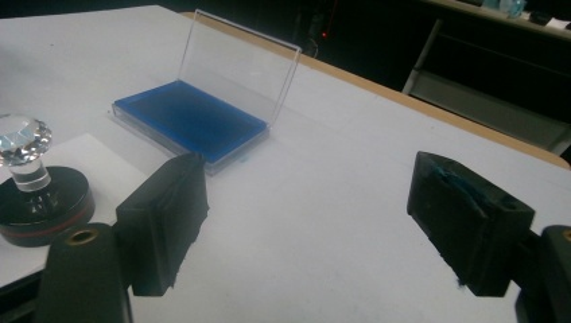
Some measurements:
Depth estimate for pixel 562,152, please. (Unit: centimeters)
Roughly 139.7 centimeters.

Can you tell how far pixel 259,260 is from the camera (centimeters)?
Roughly 19.9 centimeters.

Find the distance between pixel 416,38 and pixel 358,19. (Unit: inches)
Approximately 16.6 inches.

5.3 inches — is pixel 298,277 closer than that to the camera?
Nope

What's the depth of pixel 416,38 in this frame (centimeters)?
157.1 centimeters, roughly.

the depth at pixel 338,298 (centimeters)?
Approximately 18.8 centimeters.

